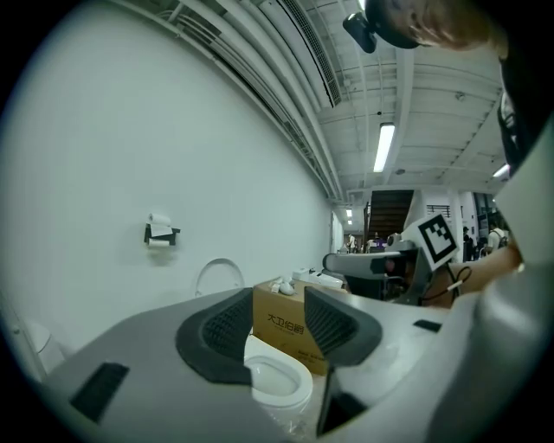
- Would you say the spot at pixel (295,167) lies more than 1 m from where the camera is?
- yes
- please estimate depth for the raised cover near (218,275)
Answer in m. Answer in a sentence.
- It's roughly 0.7 m from the lens.
- What's the depth to the spot at pixel (250,217)? Answer in m. Answer in a sentence.
- The spot at pixel (250,217) sits about 1.2 m away.
